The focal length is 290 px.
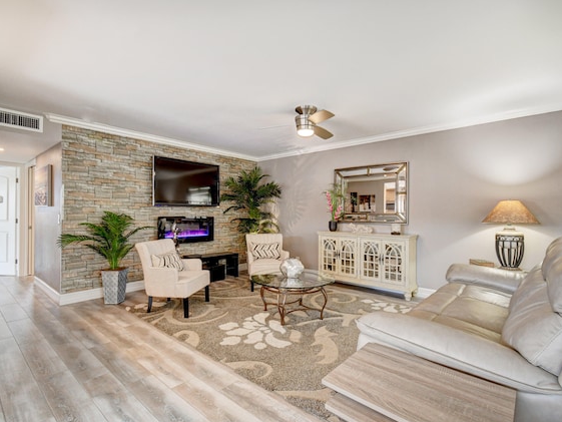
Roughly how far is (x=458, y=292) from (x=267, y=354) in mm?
1765

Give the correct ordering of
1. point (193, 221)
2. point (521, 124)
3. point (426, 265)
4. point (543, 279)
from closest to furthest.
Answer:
point (543, 279) < point (521, 124) < point (426, 265) < point (193, 221)

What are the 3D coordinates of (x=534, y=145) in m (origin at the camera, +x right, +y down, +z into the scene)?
(3.04, -0.78, 3.39)

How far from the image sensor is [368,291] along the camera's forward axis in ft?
14.7

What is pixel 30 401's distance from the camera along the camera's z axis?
190 cm

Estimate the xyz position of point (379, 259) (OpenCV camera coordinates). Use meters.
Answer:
(1.48, 0.72, 4.29)

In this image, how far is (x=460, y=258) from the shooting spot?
391cm

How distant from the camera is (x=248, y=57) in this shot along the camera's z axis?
7.68ft

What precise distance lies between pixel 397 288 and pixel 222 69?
141 inches

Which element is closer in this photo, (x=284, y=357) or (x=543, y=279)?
(x=543, y=279)

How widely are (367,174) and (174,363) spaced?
12.6 ft

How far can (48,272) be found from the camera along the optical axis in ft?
14.3

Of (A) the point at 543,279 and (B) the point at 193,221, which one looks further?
(B) the point at 193,221

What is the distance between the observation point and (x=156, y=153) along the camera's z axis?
4.85m

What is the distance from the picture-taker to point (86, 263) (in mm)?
4083

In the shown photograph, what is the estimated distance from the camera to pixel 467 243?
3.84 m

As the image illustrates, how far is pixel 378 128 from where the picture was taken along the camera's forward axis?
13.9ft

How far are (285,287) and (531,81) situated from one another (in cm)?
313

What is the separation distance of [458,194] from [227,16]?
3635 mm

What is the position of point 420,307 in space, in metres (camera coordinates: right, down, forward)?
(1.10, 0.76, 2.25)

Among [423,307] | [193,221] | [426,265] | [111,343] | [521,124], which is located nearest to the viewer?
[423,307]

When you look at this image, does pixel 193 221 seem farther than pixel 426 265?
Yes

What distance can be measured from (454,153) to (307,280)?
2707mm
